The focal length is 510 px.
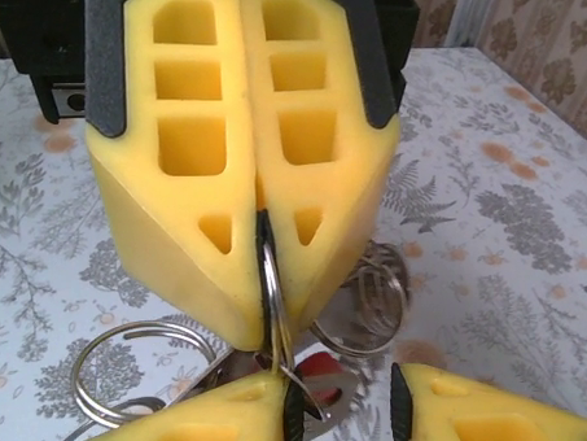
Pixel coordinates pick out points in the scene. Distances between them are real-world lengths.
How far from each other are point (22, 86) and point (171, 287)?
0.590 m

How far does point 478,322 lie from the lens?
0.406m

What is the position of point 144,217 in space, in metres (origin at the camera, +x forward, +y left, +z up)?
(0.078, 0.022, 0.001)

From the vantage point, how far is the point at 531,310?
1.378ft

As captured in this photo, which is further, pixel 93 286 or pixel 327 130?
pixel 93 286

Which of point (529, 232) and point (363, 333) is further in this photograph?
point (529, 232)

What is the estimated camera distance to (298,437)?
0.088m

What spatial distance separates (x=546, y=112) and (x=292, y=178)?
719 mm

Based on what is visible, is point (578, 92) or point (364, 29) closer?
point (364, 29)

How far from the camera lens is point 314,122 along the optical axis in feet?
0.284

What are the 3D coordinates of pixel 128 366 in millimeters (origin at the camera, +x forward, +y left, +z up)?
(355, 109, -97)

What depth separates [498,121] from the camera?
0.647 m

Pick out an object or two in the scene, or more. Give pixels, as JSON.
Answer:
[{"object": "key", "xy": [319, 372]}, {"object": "keyring", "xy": [270, 276]}]

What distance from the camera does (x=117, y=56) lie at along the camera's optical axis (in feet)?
0.274

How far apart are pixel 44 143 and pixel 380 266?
348mm

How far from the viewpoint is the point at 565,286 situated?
444 millimetres

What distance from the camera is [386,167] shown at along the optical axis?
86mm

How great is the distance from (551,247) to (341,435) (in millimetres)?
291
